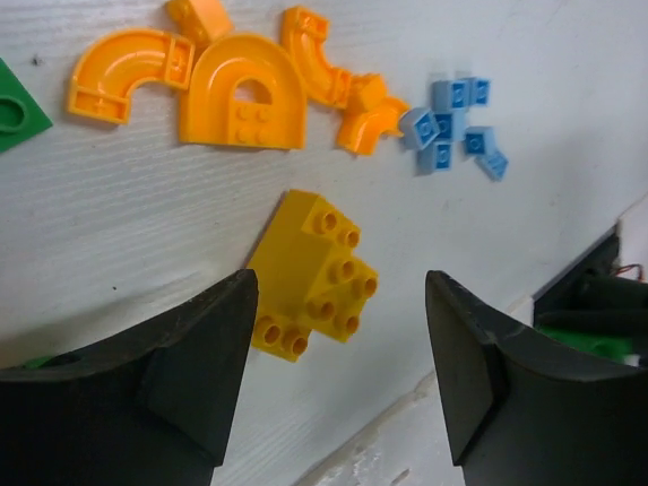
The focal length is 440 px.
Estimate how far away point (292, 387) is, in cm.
21.2
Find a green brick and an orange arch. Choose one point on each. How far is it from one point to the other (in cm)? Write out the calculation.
Green brick: at (24, 120), depth ≈ 11.4 cm
Orange arch: at (129, 58), depth ≈ 13.3 cm
Difference in the image plane ≈ 2.9 cm
Depth difference = 13.3 − 11.4 = 1.9 cm
Total distance = √(difference in the image plane² + depth difference²) = √(2.9² + 1.9²) = 3.5 cm
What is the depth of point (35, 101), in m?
0.125
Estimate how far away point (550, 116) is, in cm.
34.1
